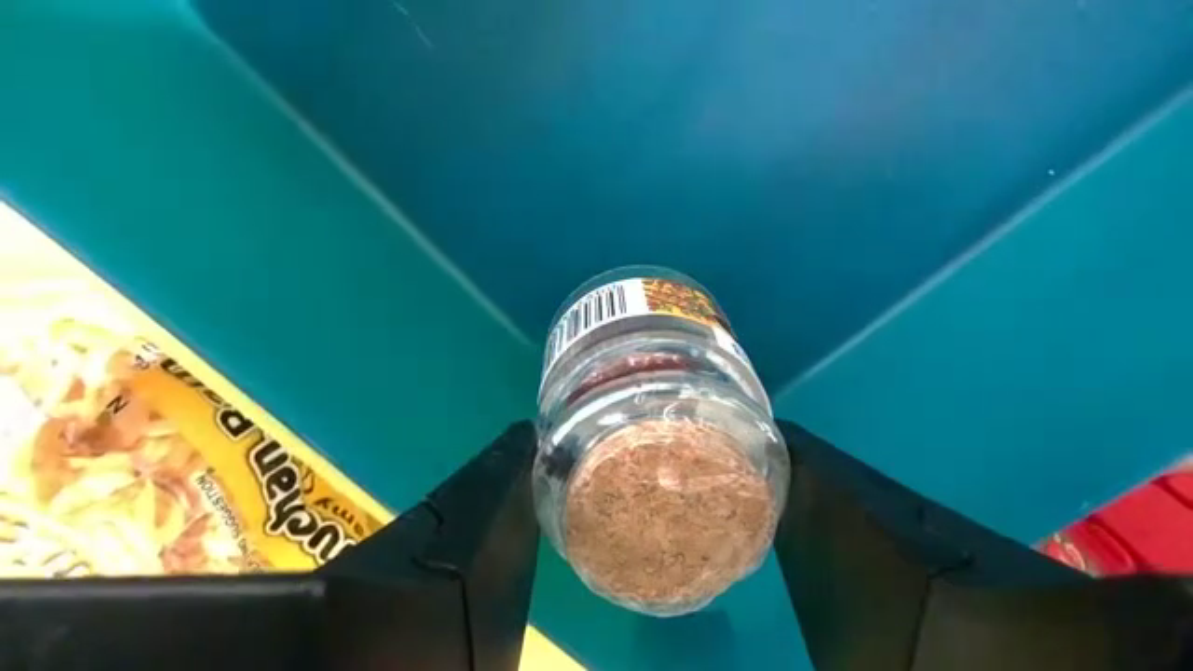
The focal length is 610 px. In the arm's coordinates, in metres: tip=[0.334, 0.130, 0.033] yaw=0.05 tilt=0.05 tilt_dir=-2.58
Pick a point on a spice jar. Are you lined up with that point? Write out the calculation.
Spice jar: pixel (660, 463)
Going straight down, the gripper lands at: (657, 447)
Error right in the picture ≈ -0.001 m
Error up in the picture ≈ 0.013 m (as if seen from straight overhead; perspective puts the point's pixel below the landing spot)
Picture right, in the arm's axes = (cos(yaw), sin(yaw)) = (cos(0.05), sin(0.05)) = (0.999, 0.050)
Picture up, in the arm's axes = (-sin(yaw), cos(yaw)) = (-0.050, 0.999)
Move = error right * picture right + error up * picture up = -0.001 * (0.999, 0.050) + 0.013 * (-0.050, 0.999) = (-0.002, 0.013) m
Target = tip + move = (0.334, 0.130) + (-0.002, 0.013) = (0.332, 0.143) m
Distance to move = sqrt((-0.002)^2 + 0.013^2) = 0.013 m
Lined up (within 0.02 m)? 0.013 < 0.02, so yes
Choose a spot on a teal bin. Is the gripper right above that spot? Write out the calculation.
Teal bin: pixel (345, 176)
Going straight down, the gripper lands at: (657, 447)
Error right in the picture ≈ -0.071 m
Error up in the picture ≈ 0.044 m
Picture right, in the arm's axes = (cos(yaw), sin(yaw)) = (cos(0.05), sin(0.05)) = (0.999, 0.050)
Picture up, in the arm's axes = (-sin(yaw), cos(yaw)) = (-0.050, 0.999)
Move = error right * picture right + error up * picture up = -0.071 * (0.999, 0.050) + 0.044 * (-0.050, 0.999) = (-0.073, 0.040) m
Target = tip + move = (0.334, 0.130) + (-0.073, 0.040) = (0.261, 0.170) m
Distance to move = sqrt((-0.073)^2 + 0.040^2) = 0.083 m
Lined up (within 0.02 m)? 0.083 >= 0.02, so no
